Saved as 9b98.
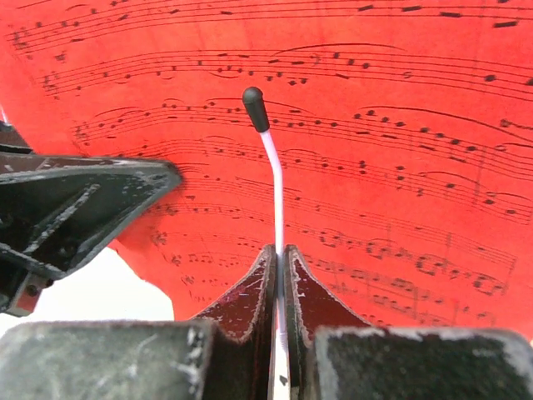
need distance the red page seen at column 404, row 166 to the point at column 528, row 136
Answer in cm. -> 4.2 cm.
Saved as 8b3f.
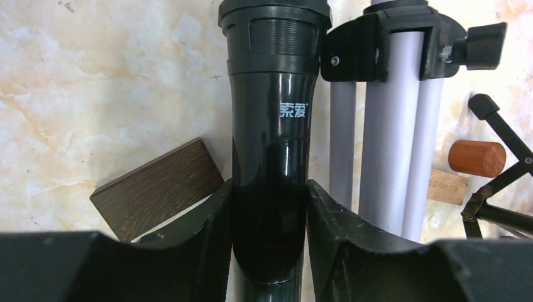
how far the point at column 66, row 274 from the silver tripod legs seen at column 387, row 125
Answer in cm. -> 10.3 cm.
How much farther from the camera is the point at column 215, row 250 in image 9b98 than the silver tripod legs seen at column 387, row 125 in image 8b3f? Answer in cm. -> 10.5 cm.
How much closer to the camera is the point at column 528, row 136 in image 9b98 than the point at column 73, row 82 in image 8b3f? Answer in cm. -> 2.3 cm.
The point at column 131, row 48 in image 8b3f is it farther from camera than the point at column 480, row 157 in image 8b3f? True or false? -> False.
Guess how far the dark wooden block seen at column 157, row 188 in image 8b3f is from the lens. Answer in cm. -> 13.8 cm.
